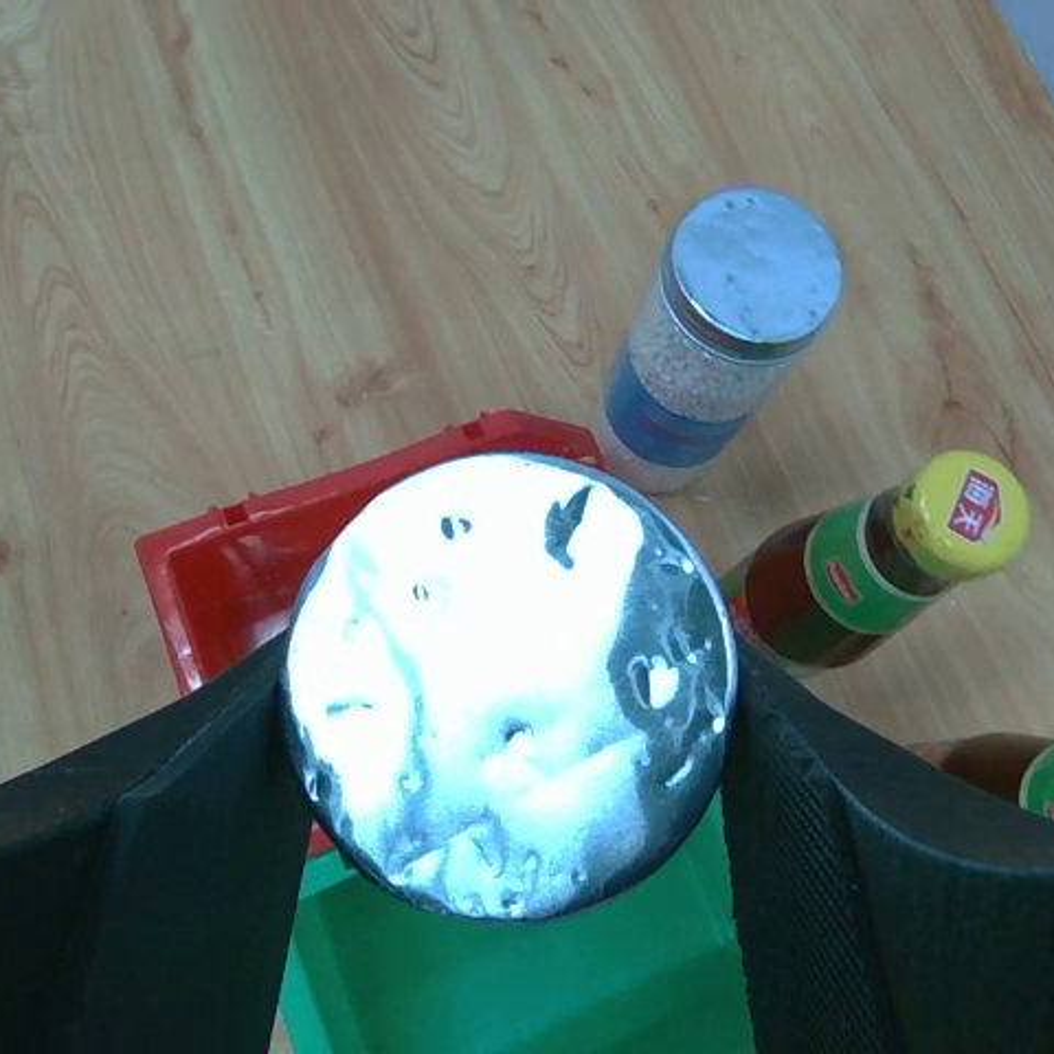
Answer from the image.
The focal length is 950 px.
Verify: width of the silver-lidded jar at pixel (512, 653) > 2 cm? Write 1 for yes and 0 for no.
1
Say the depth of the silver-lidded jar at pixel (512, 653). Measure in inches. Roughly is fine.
4 in
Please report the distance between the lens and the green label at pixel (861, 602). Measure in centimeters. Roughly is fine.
28 cm
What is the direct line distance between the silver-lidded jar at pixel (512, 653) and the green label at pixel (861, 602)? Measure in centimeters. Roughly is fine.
19 cm
